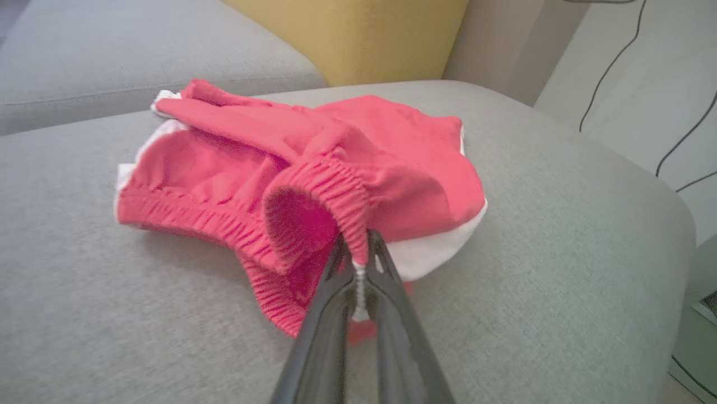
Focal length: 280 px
How much further from the camera does the spot at (329, 44) appear to be than the spot at (479, 114)? (Unit: cm) Digits only.
15.1
Distance of the spot at (581, 143) from camera < 30 cm?
No.
Quick one: depth of the spot at (178, 159)? (Unit: cm) Digits only.
17.3
In terms of distance to the camera, which is greater: the spot at (606, 166) or the spot at (222, 18)?
spot at (222, 18)
What's the z-distance of the spot at (418, 52) from the camera? (Unit: cm) Digits only.
60.8
Estimate the distance that separates the spot at (581, 143) and the spot at (479, 114). (Unit: cm) Digits only.
15.9
Give the 3D distance separating the spot at (178, 159) and the spot at (418, 52). (Unit: cm) Digits only.
58.1
